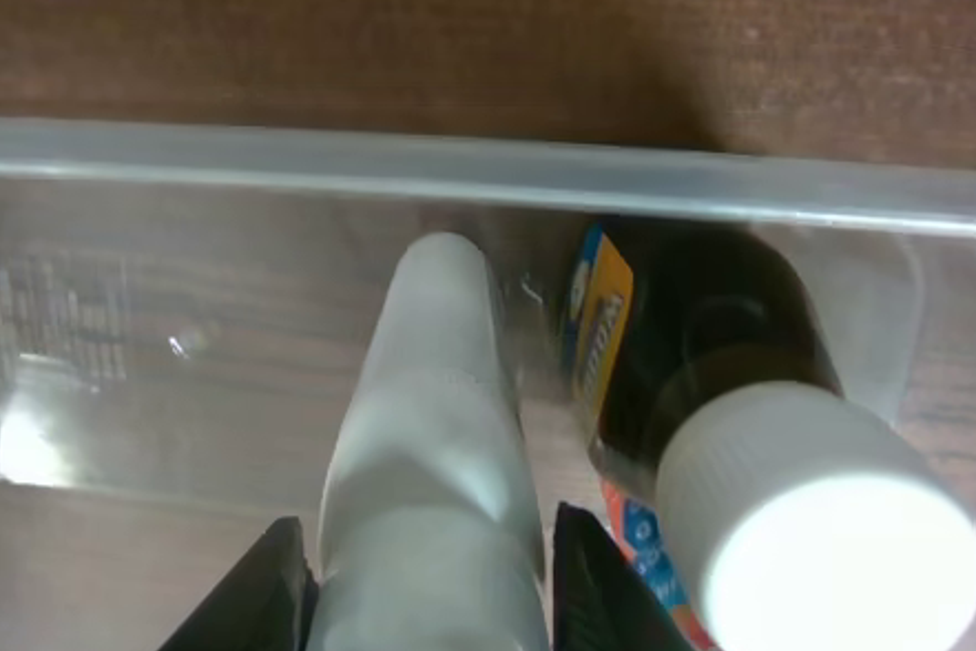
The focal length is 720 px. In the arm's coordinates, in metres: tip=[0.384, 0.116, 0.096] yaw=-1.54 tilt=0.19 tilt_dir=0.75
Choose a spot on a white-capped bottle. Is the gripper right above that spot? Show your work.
White-capped bottle: pixel (797, 517)
Spot straight below the gripper: (451, 313)
Error right in the image ~ 0.043 m
Error up in the image ~ 0.018 m (measured parallel to the ground, though from here the point appears below the landing spot)
Image right, in the arm's axes = (cos(yaw), sin(yaw)) = (cos(-1.54), sin(-1.54)) = (0.031, -1.000)
Image up, in the arm's axes = (-sin(yaw), cos(yaw)) = (1.000, 0.031)
Move = error right * image right + error up * image up = 0.043 * (0.031, -1.000) + 0.018 * (1.000, 0.031) = (0.019, -0.042) m
Target = tip + move = (0.384, 0.116) + (0.019, -0.042) = (0.403, 0.074) m
Distance to move = sqrt(0.019**2 + (-0.042)**2) = 0.046 m
Lined up (within 0.02 m)? 0.046 >= 0.02, so no
